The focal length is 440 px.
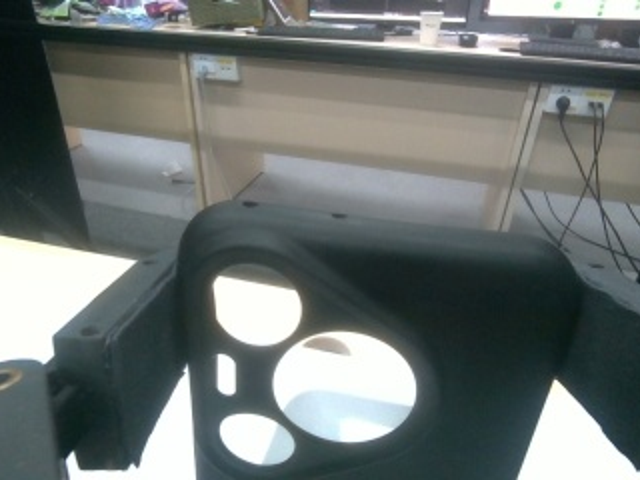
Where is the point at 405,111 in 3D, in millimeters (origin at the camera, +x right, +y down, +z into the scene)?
(289, -439, 1476)

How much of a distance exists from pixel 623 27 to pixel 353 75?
0.959 m

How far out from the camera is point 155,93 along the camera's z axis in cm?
165.6

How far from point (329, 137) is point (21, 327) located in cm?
131.6

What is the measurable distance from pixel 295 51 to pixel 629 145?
3.437ft

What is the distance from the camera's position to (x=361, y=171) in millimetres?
2389

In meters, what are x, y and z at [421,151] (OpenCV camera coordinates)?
(0.358, -0.315, 1.537)

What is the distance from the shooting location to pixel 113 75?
1663 mm

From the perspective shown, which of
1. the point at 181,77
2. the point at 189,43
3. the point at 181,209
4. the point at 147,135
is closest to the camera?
the point at 189,43

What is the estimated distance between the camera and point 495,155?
146.7 centimetres

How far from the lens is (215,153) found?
5.896 ft

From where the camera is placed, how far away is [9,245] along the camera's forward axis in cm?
53.6

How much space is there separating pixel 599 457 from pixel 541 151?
1.291 metres

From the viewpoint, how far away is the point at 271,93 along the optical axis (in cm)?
154.9

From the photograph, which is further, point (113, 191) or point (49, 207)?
point (113, 191)

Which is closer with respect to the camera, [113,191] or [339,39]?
[339,39]

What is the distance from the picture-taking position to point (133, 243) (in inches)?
68.18
